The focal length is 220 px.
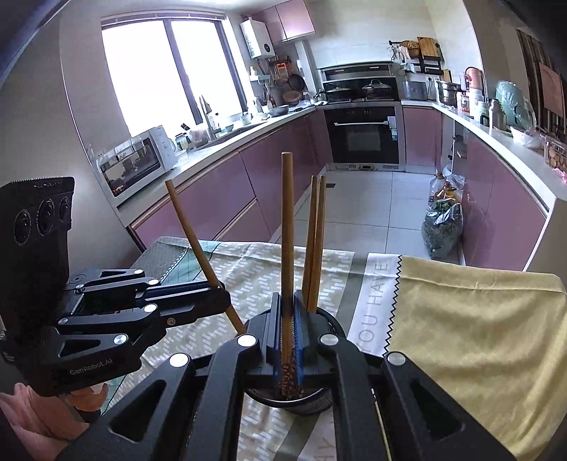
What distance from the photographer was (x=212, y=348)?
0.868 feet

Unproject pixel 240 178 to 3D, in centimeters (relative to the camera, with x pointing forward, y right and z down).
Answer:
(115.6, -24.9, -37.5)

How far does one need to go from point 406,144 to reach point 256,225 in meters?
1.721

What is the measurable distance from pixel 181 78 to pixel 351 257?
6.433 ft

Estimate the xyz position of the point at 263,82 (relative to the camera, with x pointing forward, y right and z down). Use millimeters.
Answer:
(1891, -239, -1795)

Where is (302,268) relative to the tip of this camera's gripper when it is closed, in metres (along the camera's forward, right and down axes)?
(0.209, 0.026, 0.000)

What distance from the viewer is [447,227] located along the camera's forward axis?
0.954 meters

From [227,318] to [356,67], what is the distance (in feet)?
8.945

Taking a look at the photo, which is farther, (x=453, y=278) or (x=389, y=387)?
(x=453, y=278)

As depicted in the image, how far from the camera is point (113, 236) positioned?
521 millimetres

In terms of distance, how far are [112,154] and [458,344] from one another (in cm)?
117.1

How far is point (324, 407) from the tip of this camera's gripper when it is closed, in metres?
0.136

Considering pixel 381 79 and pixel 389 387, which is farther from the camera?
pixel 381 79

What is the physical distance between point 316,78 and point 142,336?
115.45 inches

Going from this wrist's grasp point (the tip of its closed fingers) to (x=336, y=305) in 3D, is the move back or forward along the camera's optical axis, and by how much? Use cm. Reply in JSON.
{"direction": "forward", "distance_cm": 14.4}

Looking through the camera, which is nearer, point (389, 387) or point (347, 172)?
point (389, 387)

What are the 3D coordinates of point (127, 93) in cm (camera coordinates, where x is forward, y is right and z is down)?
(91.5, -107.9, -104.5)

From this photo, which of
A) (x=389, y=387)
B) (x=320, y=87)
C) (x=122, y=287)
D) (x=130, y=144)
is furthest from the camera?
(x=320, y=87)

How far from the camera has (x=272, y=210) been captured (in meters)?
1.487

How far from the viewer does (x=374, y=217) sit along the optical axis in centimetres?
154.7

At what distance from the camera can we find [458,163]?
1.071 meters

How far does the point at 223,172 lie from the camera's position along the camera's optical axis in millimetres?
1033

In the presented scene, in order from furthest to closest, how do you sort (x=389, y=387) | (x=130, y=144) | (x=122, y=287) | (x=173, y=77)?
(x=173, y=77) > (x=130, y=144) > (x=122, y=287) > (x=389, y=387)

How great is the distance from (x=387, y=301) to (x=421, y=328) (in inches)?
2.35

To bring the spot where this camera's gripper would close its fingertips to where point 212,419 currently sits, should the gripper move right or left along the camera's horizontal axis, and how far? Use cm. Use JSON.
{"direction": "left", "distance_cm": 2.0}

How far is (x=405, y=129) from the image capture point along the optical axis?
1.673 meters

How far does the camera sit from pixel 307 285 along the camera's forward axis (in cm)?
15.4
